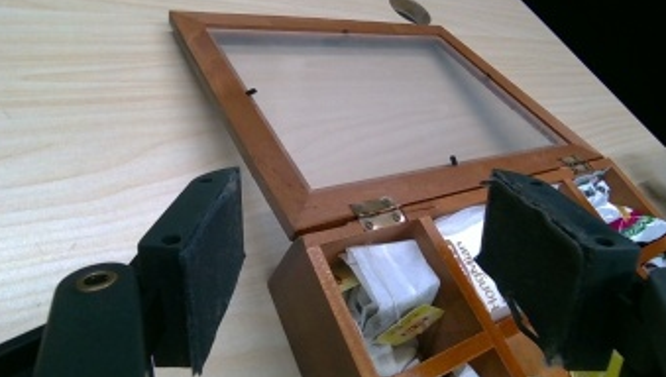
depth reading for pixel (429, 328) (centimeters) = 20.6
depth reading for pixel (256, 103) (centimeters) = 23.3
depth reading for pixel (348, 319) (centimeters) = 16.0
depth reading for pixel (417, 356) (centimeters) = 21.1
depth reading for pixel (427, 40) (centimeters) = 39.2
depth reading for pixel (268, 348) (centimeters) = 19.3
